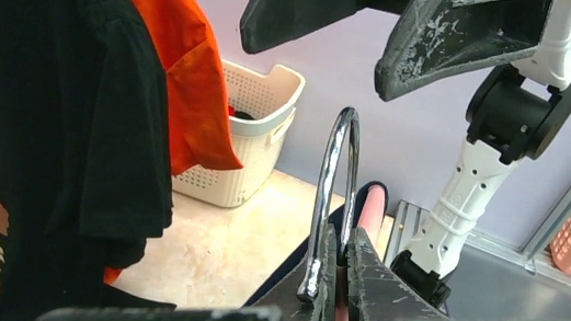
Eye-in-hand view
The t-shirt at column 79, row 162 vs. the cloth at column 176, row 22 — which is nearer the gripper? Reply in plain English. Given the t-shirt at column 79, row 162 and the cloth at column 176, row 22, the closer one to the gripper is the t-shirt.
